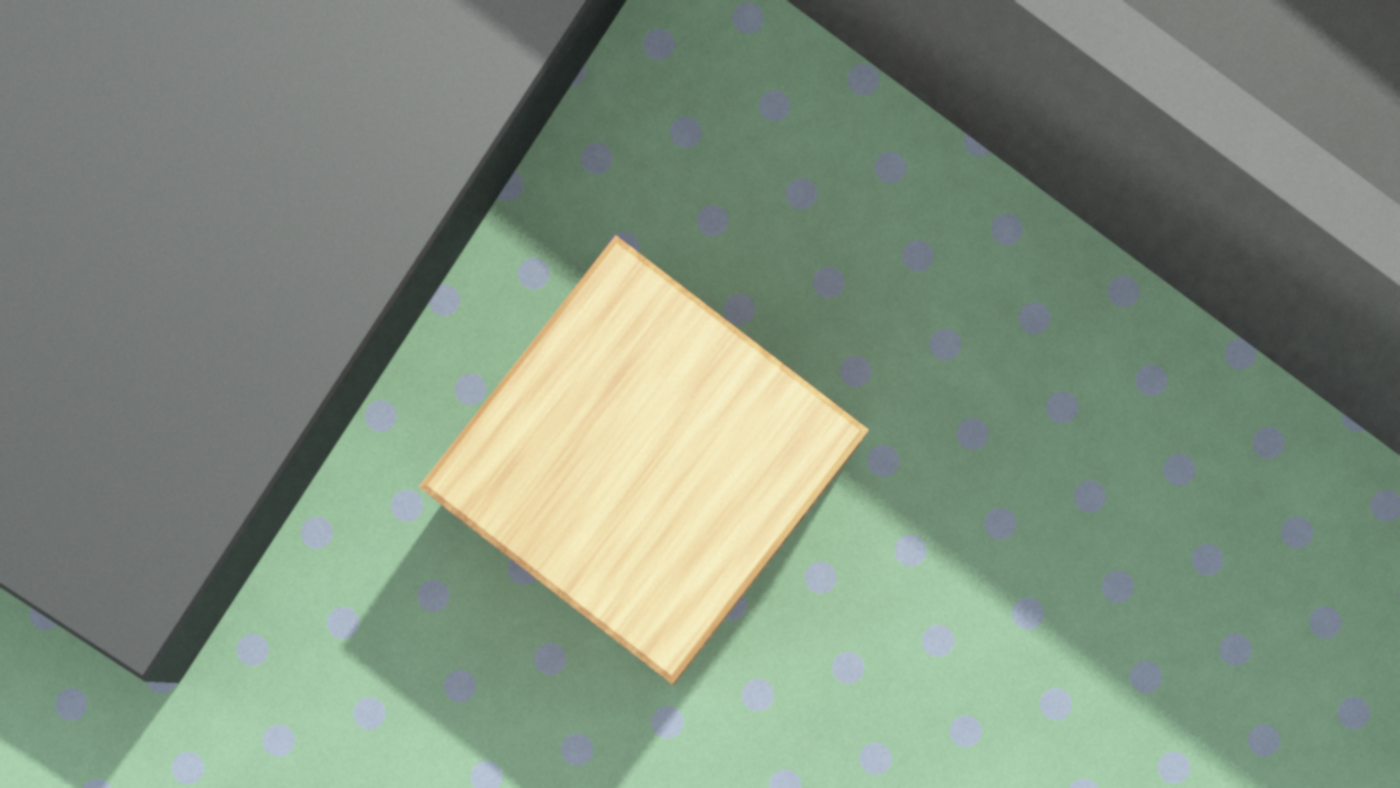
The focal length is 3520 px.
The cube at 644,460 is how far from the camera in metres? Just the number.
0.608
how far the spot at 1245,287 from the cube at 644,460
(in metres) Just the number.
0.111
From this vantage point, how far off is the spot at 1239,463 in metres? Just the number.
0.664
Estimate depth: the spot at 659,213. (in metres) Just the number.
0.667
